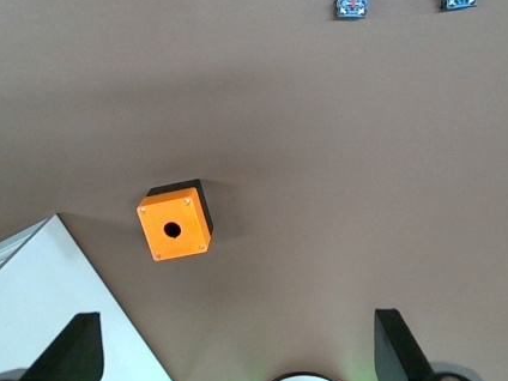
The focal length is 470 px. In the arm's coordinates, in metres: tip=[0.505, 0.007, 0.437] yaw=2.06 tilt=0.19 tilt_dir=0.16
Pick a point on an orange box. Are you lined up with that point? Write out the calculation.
Orange box: pixel (174, 213)
Going straight down, the gripper lands at: (277, 95)
Offset right in the picture ≈ -0.126 m
Offset up in the picture ≈ -0.135 m
Picture right, in the arm's axes = (cos(yaw), sin(yaw)) = (cos(2.06), sin(2.06)) = (-0.470, 0.883)
Picture up, in the arm's axes = (-sin(yaw), cos(yaw)) = (-0.883, -0.470)
Move = offset right × picture right + offset up × picture up = -0.126 × (-0.470, 0.883) + (-0.135) × (-0.883, -0.470) = (0.178, -0.048) m
New position = tip + move = (0.505, 0.007) + (0.178, -0.048) = (0.683, -0.041) m
Distance to move = √(0.178² + (-0.048)²) = 0.184 m
Lined up (within 0.02 m)? 0.184 ≥ 0.02, so no
